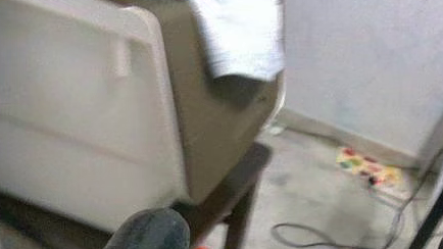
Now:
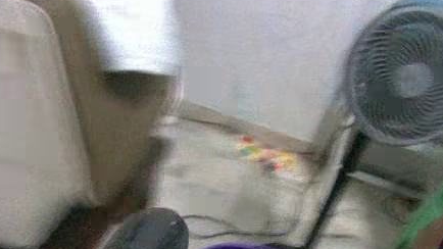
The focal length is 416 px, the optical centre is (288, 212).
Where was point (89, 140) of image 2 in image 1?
[188, 141]
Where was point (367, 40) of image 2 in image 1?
out of view
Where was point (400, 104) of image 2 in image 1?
out of view
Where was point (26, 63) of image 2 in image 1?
[138, 68]
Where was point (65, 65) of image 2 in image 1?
[171, 69]
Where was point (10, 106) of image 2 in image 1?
[124, 108]
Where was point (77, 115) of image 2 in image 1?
[179, 117]
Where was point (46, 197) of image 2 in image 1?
[150, 194]
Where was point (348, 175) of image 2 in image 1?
out of view
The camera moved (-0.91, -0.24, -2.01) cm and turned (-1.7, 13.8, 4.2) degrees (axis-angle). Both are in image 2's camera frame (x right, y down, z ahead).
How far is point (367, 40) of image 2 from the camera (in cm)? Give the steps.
Same point in image 1: out of view, so can't triangulate
Estimated depth ≈ 77.8 cm
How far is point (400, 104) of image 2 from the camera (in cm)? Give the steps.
Same point in image 1: out of view, so can't triangulate
Estimated depth ≈ 82.4 cm
